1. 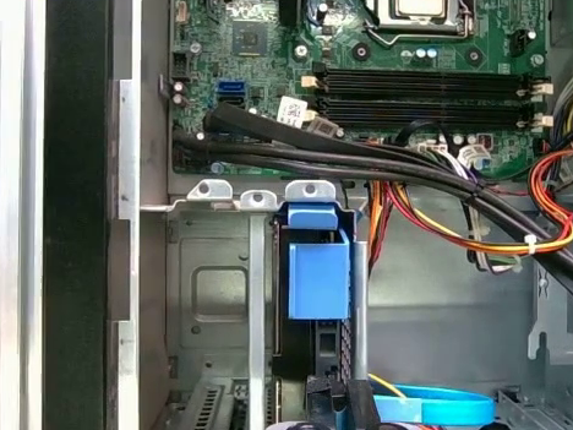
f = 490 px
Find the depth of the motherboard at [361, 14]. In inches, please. About 12 inches.
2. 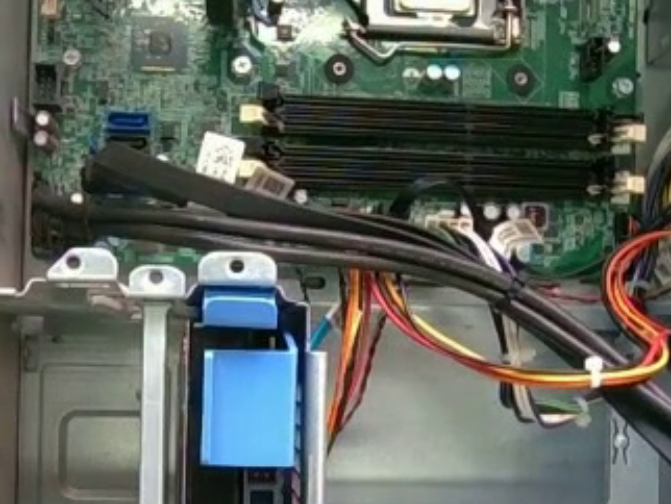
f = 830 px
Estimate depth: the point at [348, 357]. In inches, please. About 11 inches.
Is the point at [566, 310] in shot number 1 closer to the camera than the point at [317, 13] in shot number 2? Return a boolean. True
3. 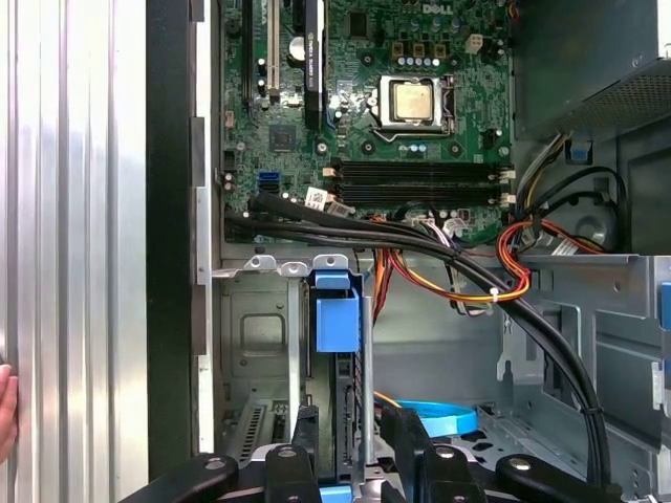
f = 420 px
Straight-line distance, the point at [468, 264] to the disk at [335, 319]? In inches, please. About 5 inches.
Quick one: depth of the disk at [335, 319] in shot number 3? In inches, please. About 8 inches.
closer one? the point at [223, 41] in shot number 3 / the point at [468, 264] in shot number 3 The point at [468, 264] in shot number 3.
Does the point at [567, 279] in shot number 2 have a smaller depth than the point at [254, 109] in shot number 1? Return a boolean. False
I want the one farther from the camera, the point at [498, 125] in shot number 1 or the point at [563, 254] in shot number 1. The point at [498, 125] in shot number 1.
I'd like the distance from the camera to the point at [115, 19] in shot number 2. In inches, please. About 13 inches.
